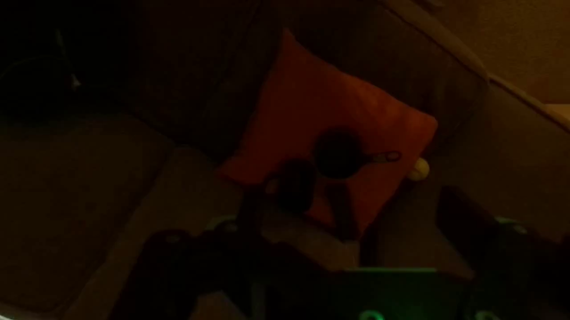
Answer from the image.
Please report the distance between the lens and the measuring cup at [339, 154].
69.3 centimetres.
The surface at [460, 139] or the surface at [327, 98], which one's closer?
The surface at [327, 98].
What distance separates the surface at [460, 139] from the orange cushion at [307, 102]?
43.3 centimetres.
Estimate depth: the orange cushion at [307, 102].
70.5 centimetres.
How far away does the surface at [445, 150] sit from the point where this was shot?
86.2 centimetres.
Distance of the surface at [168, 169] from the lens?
83.0 centimetres.
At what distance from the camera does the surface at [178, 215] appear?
76.7 centimetres.
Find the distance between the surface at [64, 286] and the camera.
60.9 centimetres.
